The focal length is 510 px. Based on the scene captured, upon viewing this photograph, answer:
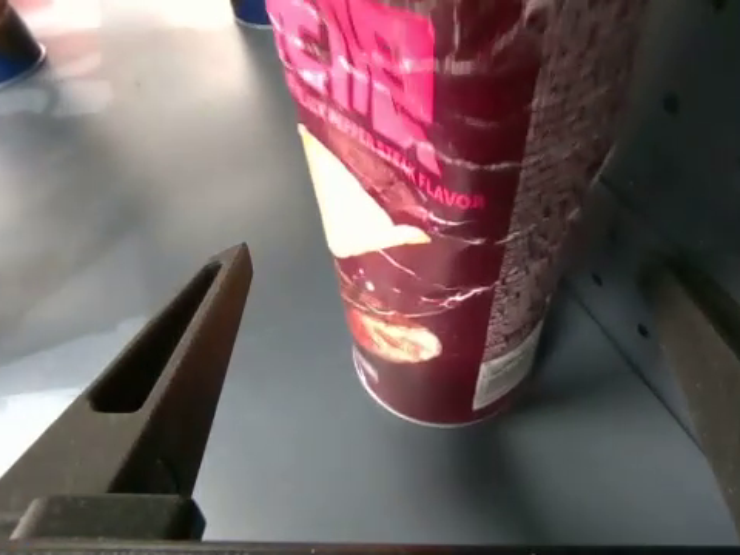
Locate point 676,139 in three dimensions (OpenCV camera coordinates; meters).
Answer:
(0.077, -0.035, 0.119)

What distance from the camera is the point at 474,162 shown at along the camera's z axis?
77 mm

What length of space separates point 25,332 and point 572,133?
0.231 m

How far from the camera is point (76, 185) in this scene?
0.887 ft

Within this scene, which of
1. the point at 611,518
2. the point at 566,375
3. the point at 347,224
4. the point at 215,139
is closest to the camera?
the point at 347,224

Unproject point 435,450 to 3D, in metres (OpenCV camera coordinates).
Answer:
(0.023, 0.060, 0.171)

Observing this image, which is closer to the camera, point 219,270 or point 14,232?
point 219,270

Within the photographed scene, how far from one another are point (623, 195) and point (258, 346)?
0.146m

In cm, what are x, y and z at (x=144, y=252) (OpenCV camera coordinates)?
(-10.3, -1.2, 23.9)

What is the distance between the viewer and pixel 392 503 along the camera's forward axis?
0.165 meters

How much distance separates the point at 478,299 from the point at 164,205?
7.66 inches

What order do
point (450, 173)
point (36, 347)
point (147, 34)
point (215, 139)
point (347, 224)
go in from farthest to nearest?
1. point (147, 34)
2. point (215, 139)
3. point (36, 347)
4. point (347, 224)
5. point (450, 173)

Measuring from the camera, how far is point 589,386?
174mm

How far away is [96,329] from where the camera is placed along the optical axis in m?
0.218

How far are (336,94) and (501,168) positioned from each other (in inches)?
1.22

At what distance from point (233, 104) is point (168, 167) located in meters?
0.056

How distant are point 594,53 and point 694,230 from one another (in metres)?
0.081

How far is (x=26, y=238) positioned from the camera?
252mm

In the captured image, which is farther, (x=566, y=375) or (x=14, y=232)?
(x=14, y=232)

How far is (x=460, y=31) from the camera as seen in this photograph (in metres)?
0.060

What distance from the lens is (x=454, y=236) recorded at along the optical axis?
0.300 feet

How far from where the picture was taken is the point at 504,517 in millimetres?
155

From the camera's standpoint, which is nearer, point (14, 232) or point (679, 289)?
point (679, 289)
